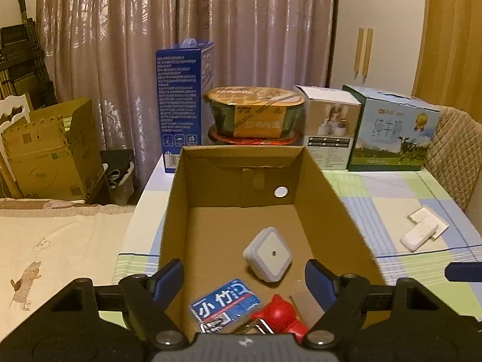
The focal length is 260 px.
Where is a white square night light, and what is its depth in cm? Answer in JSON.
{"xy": [268, 255], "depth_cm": 35.0}
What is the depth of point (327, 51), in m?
1.26
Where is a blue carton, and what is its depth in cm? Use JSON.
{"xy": [182, 102], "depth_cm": 47.5}
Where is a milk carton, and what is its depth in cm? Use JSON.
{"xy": [393, 133], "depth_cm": 56.8}
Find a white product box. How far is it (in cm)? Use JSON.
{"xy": [331, 119], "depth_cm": 54.1}
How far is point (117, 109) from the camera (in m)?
1.44
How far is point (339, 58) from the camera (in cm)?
117.6
